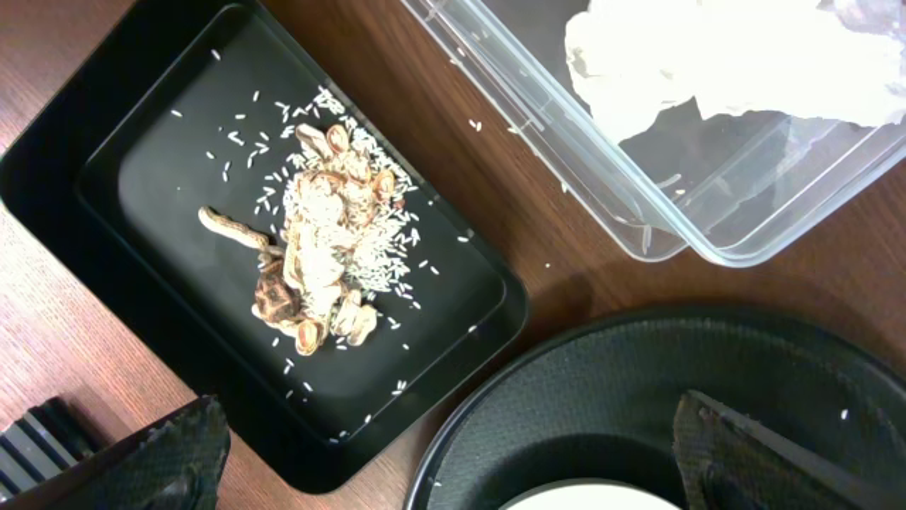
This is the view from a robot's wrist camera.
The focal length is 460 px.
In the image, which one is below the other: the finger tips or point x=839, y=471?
point x=839, y=471
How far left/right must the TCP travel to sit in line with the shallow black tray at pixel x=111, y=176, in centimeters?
left: 22 centimeters
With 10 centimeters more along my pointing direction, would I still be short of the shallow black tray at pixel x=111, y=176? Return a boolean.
true
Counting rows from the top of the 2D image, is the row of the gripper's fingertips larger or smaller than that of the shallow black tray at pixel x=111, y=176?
larger
